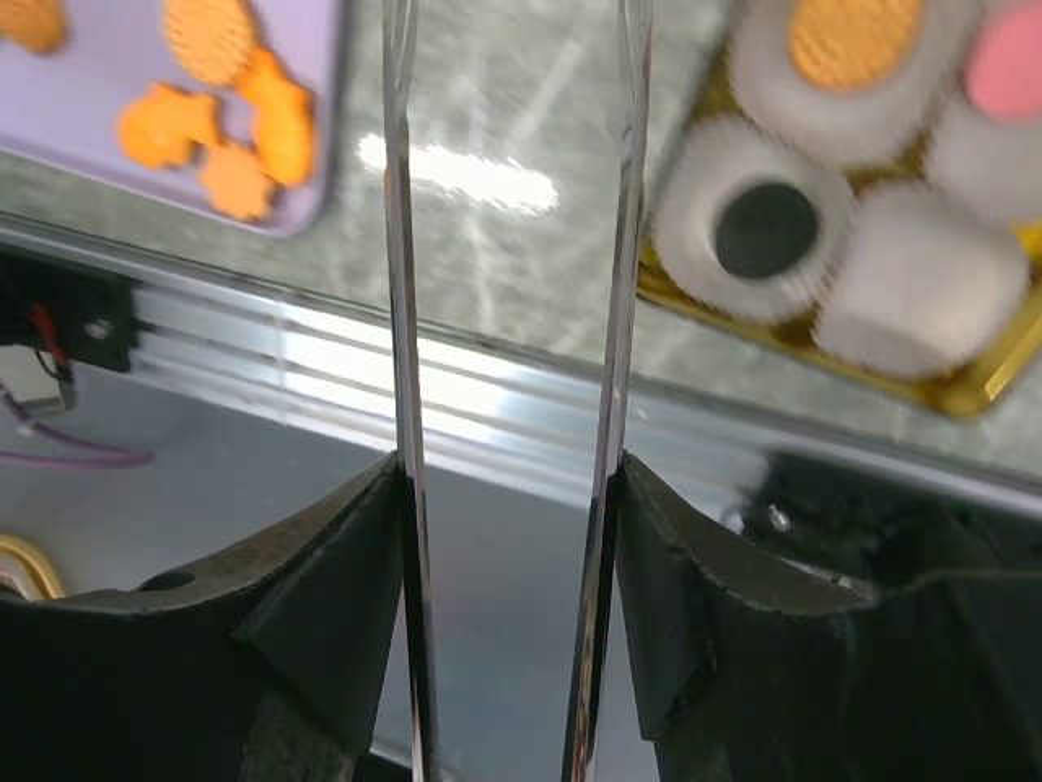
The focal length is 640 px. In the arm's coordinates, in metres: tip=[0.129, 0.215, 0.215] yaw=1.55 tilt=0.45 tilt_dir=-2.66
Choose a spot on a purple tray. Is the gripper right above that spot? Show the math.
Purple tray: at (62, 98)
Going straight down, the gripper lands at: (617, 243)
Offset right in the image ≈ -0.311 m
Offset up in the image ≈ 0.067 m
Image right, in the arm's axes = (cos(yaw), sin(yaw)) = (cos(1.55), sin(1.55)) = (0.021, 1.000)
Image up, in the arm's axes = (-sin(yaw), cos(yaw)) = (-1.000, 0.021)
Move = offset right × image right + offset up × image up = -0.311 × (0.021, 1.000) + 0.067 × (-1.000, 0.021) = (-0.074, -0.310) m
New position = tip + move = (0.129, 0.215) + (-0.074, -0.310) = (0.055, -0.095) m
Length of the move = √((-0.074)² + (-0.310)²) = 0.319 m
Lined up (within 0.02 m)? 0.319 ≥ 0.02, so no
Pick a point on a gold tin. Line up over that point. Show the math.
Gold tin: at (967, 390)
Going straight down, the gripper lands at: (617, 243)
Offset right in the image ≈ 0.166 m
Offset up in the image ≈ -0.053 m
Image right, in the arm's axes = (cos(yaw), sin(yaw)) = (cos(1.55), sin(1.55)) = (0.021, 1.000)
Image up, in the arm's axes = (-sin(yaw), cos(yaw)) = (-1.000, 0.021)
Move = offset right × image right + offset up × image up = 0.166 × (0.021, 1.000) + (-0.053) × (-1.000, 0.021) = (0.056, 0.165) m
New position = tip + move = (0.129, 0.215) + (0.056, 0.165) = (0.185, 0.380) m
Length of the move = √(0.056² + 0.165²) = 0.174 m
Lined up to begin with (within 0.02 m)? 0.174 ≥ 0.02, so no
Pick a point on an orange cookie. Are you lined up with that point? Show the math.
Orange cookie: at (233, 178)
Going straight down, the gripper lands at: (617, 243)
Offset right in the image ≈ -0.204 m
Offset up in the image ≈ 0.028 m
Image right, in the arm's axes = (cos(yaw), sin(yaw)) = (cos(1.55), sin(1.55)) = (0.021, 1.000)
Image up, in the arm's axes = (-sin(yaw), cos(yaw)) = (-1.000, 0.021)
Move = offset right × image right + offset up × image up = -0.204 × (0.021, 1.000) + 0.028 × (-1.000, 0.021) = (-0.032, -0.203) m
New position = tip + move = (0.129, 0.215) + (-0.032, -0.203) = (0.097, 0.012) m
Length of the move = √((-0.032)² + (-0.203)²) = 0.206 m
Lined up (within 0.02 m)? 0.206 ≥ 0.02, so no
